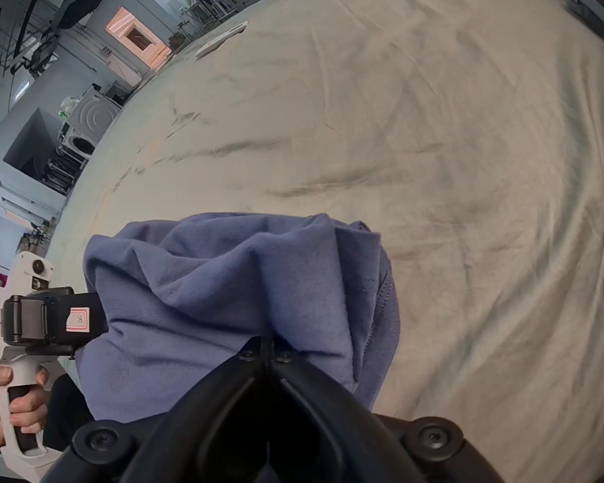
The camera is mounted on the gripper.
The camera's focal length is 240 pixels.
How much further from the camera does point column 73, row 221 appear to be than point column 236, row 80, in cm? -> 22.1 cm
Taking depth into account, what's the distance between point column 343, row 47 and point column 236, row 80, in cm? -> 14.6 cm
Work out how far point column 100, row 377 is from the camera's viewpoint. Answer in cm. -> 9.6 cm
